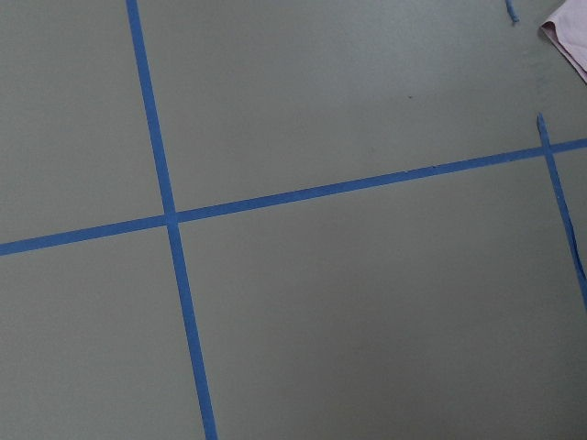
The surface at (233,20) is how far from the camera?
[a] 0.424 m
[b] 0.876 m
Answer: [a] 0.424 m
Need depth of the surface at (99,245) from the camera.
[a] 0.590 m
[b] 0.380 m
[c] 0.245 m
Answer: [b] 0.380 m
Could you estimate how far the surface at (315,137) is from the camera?
[a] 0.637 m
[b] 0.424 m
Answer: [b] 0.424 m
What is the distance between the camera and the surface at (214,202)?
[a] 0.401 m
[b] 0.779 m
[c] 1.515 m
[d] 2.946 m
Answer: [a] 0.401 m
How far would I have to move to get from the surface at (99,245) to the surface at (278,265) in a straight line?
[a] 0.162 m
[b] 0.097 m
[c] 0.058 m
Answer: [a] 0.162 m
Judging from the image, how far is the surface at (233,20) from the surface at (245,243)?
[a] 0.342 m
[b] 0.222 m
Answer: [b] 0.222 m
